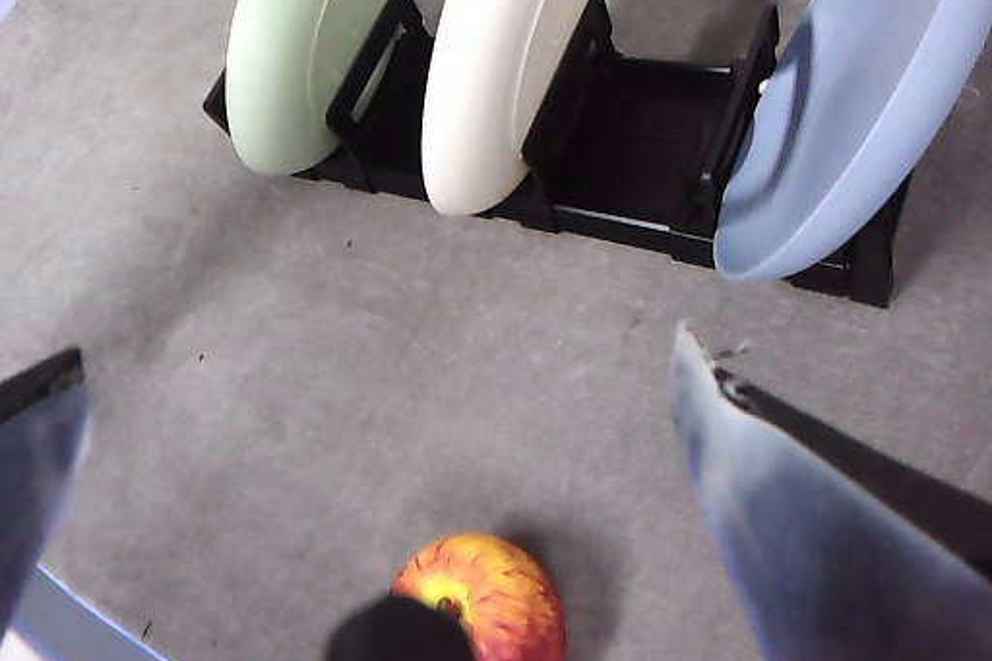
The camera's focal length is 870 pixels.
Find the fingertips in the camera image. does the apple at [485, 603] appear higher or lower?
Lower.
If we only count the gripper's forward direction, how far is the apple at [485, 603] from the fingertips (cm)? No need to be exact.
Approx. 15 cm.
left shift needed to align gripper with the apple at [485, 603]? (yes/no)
No.
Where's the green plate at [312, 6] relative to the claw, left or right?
Left.
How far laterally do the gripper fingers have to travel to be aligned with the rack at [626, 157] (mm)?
Right: 138 mm.
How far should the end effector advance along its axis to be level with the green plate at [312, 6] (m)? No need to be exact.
Approx. 0.35 m.
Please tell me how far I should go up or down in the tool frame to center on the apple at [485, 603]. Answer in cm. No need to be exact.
Down: 20 cm.
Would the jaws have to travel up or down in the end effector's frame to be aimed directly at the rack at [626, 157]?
Down.
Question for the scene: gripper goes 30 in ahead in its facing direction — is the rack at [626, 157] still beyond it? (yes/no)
No.
